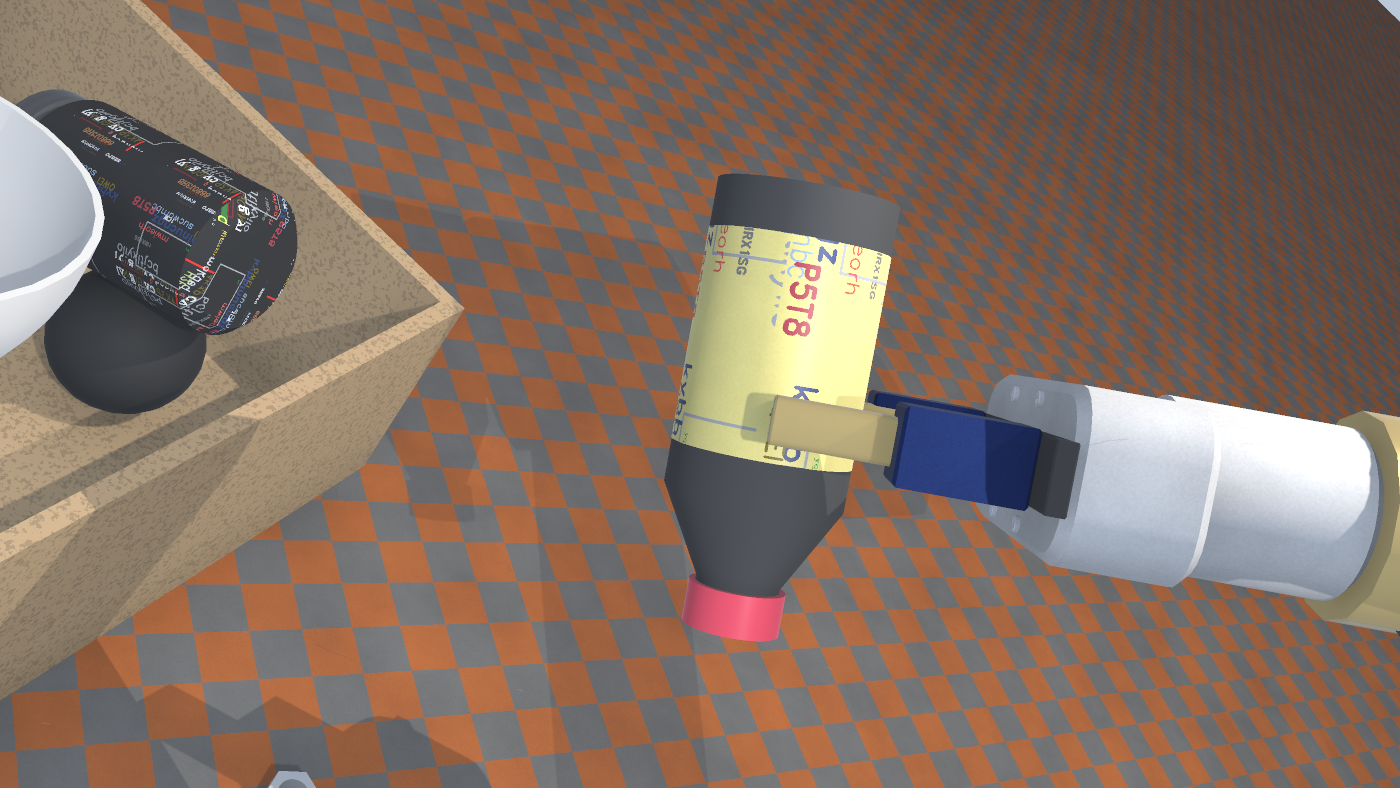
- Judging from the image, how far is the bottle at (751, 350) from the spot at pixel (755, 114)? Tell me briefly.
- Best guess: 0.851 metres.
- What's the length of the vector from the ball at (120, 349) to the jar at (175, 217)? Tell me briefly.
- approx 0.078 metres
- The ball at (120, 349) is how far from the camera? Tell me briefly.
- I'd say 0.556 metres.
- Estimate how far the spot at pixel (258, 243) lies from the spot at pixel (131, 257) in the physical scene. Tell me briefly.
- approx 0.048 metres
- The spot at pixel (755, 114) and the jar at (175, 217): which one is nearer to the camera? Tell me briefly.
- The jar at (175, 217) is closest.
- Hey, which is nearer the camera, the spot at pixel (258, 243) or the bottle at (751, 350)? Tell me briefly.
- The closer one is the bottle at (751, 350).
